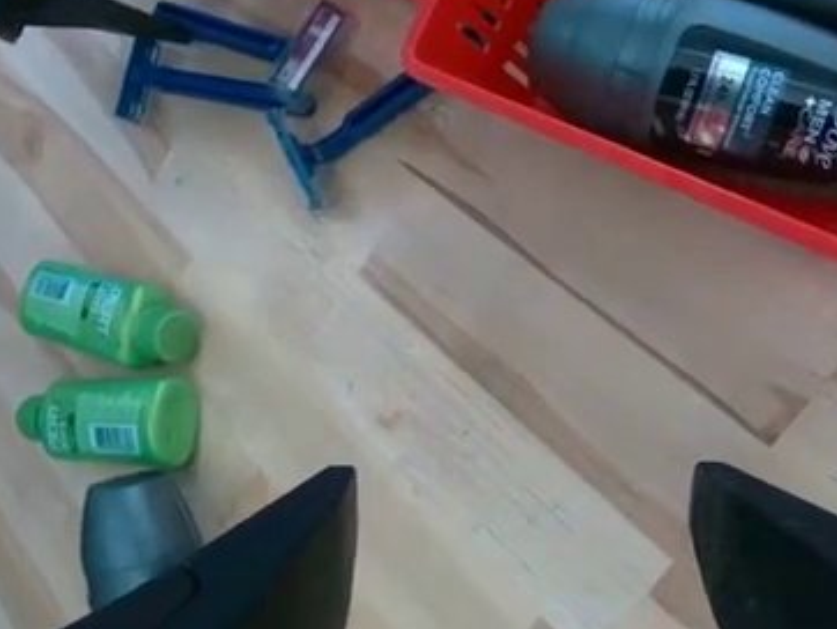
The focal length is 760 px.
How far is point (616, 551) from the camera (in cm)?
23.3
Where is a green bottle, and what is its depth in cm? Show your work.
Pixel: (109, 315)
Edges: (101, 357), (120, 278)
Span in the image = √((120 − 101)² + (357 − 278)²) = 81 px
True span ≈ 3.5 cm
Depth = focal length × true span / span in the image = 760 × 3.5 / 81 = 32.8 cm
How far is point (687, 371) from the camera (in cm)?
22.7
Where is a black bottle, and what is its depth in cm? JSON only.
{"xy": [673, 68], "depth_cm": 19.2}
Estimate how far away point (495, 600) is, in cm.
25.1
